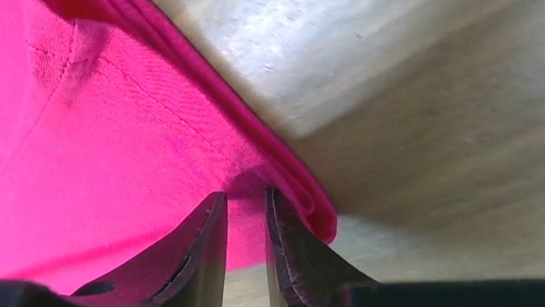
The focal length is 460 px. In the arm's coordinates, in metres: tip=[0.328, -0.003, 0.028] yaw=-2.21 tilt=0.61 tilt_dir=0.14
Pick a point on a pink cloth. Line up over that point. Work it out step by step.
Pink cloth: at (62, 126)
Spot straight below the gripper: (251, 195)
Gap right in the image ~ -0.081 m
Gap up in the image ~ 0.011 m
Image right, in the arm's axes = (cos(yaw), sin(yaw)) = (cos(-2.21), sin(-2.21)) = (-0.597, -0.803)
Image up, in the arm's axes = (-sin(yaw), cos(yaw)) = (0.803, -0.597)
Move = gap right * image right + gap up * image up = -0.081 * (-0.597, -0.803) + 0.011 * (0.803, -0.597) = (0.057, 0.058) m
New position = tip + move = (0.328, -0.003) + (0.057, 0.058) = (0.385, 0.055) m
Distance to move = sqrt(0.057**2 + 0.058**2) = 0.081 m
Lined up to begin with (within 0.02 m)? 0.081 >= 0.02, so no
